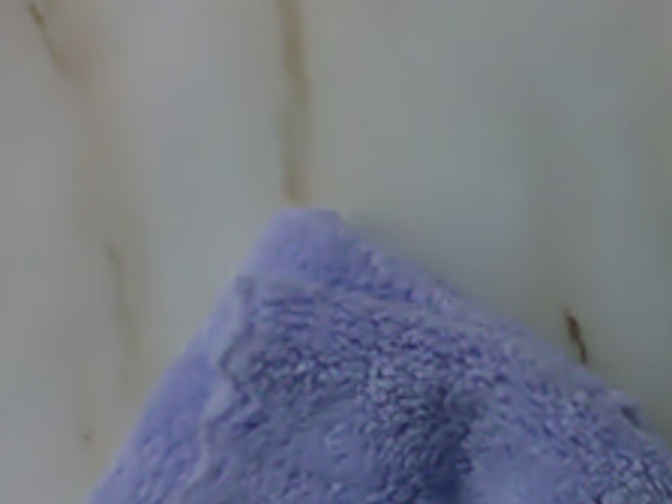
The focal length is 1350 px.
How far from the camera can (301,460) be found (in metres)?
0.206

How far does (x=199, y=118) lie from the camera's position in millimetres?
299

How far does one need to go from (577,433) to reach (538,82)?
0.381 ft

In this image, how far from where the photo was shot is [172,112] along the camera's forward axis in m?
0.300

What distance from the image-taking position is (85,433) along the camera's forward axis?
29.6cm

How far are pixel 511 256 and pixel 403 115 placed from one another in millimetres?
38

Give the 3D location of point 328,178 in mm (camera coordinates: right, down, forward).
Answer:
(-2, -16, 296)

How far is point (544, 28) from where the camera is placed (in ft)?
0.961

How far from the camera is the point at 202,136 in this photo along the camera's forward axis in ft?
0.981

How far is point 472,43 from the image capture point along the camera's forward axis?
0.965ft

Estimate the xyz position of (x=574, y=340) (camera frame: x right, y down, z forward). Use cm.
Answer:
(5.1, 1.9, 28.8)

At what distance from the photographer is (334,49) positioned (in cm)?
29.7

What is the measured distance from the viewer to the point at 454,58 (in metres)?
0.294

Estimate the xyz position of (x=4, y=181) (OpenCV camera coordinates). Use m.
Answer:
(-0.070, -0.015, 0.302)

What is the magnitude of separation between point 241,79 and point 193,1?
0.065ft

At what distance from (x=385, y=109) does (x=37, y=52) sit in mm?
75
